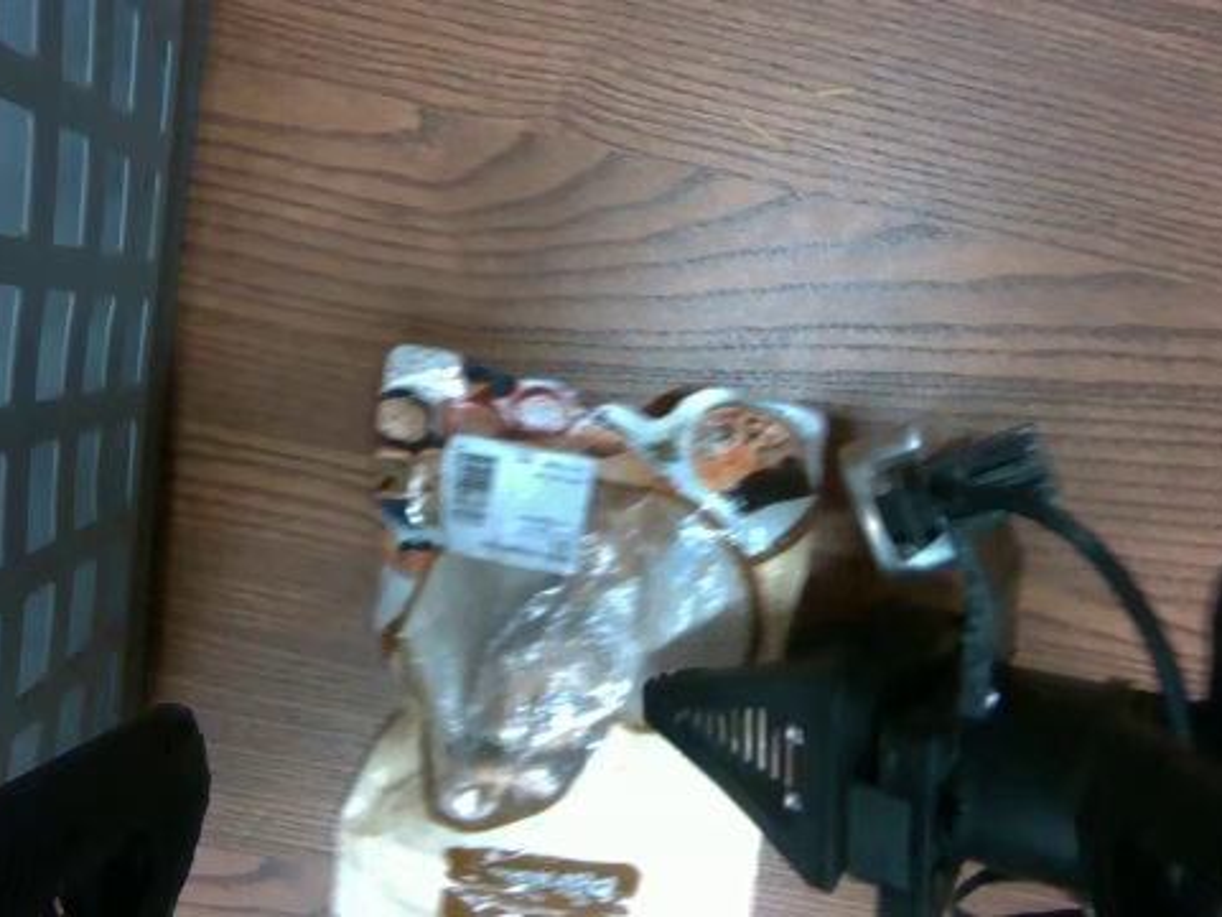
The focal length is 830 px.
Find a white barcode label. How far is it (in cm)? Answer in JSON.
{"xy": [515, 487], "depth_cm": 27.7}
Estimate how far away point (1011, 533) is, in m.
0.240
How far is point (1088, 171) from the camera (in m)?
0.296
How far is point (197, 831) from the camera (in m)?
0.095
